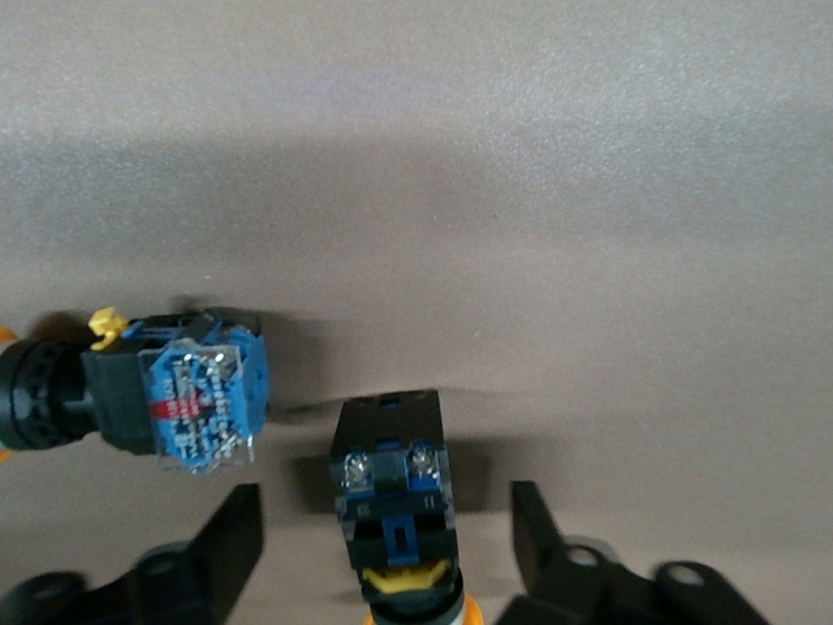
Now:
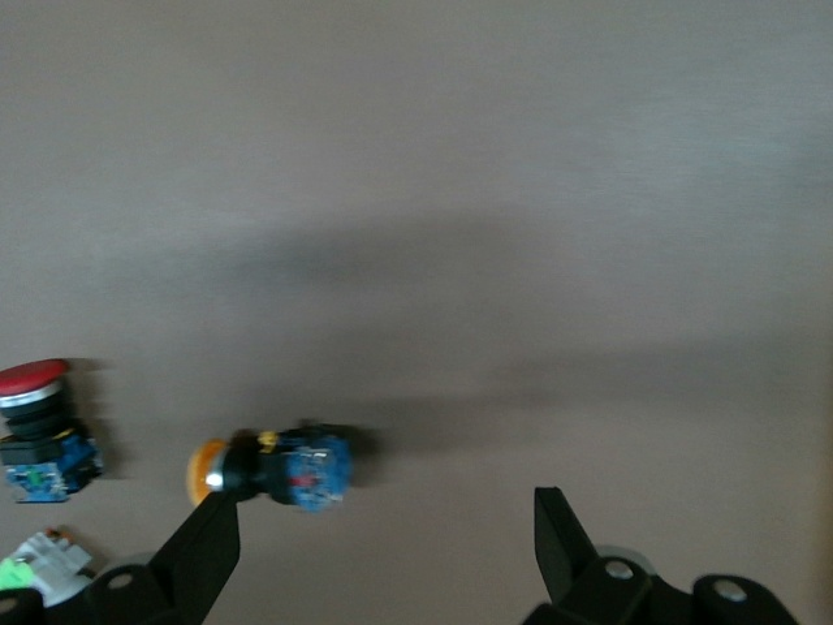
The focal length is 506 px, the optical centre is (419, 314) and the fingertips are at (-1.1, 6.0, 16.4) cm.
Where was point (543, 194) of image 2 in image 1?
out of view
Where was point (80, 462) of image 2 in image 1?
out of view
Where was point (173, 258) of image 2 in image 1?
out of view
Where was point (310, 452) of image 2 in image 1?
[197, 352]
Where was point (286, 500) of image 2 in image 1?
[143, 446]
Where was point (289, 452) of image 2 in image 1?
[155, 350]
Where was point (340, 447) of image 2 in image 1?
[253, 347]
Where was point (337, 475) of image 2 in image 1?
[246, 400]
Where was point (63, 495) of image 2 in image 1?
out of view
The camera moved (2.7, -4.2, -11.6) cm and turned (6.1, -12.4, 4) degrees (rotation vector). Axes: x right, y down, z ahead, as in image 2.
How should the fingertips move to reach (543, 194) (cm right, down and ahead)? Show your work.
Same point in image 1: out of view, so can't triangulate
Depth: about 23.1 cm
Right of the camera = (x - centre x) * depth / focal length = (543 - 419) * 23.1 / 506 = 5.7 cm
Down from the camera = (y - centre y) * depth / focal length = (194 - 314) * 23.1 / 506 = -5.5 cm
From the fingertips = (right, down, depth) - fingertips = (5.7, -5.5, 23.1) - (-1.1, 6.0, 16.4) = (6.8, -11.5, 6.7) cm
If I closed now, would that point be between the fingertips? no
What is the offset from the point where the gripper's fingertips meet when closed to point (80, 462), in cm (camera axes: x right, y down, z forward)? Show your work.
Same point in image 1: out of view, so can't triangulate
Depth: about 28.9 cm
Right of the camera: about -19.7 cm
Down from the camera: about 8.6 cm
From the fingertips = (right, down, depth) - fingertips = (-19.7, 8.6, 28.9) - (-1.1, 6.0, 16.4) = (-18.6, 2.6, 12.5) cm
If I closed now, would that point be between the fingertips? no
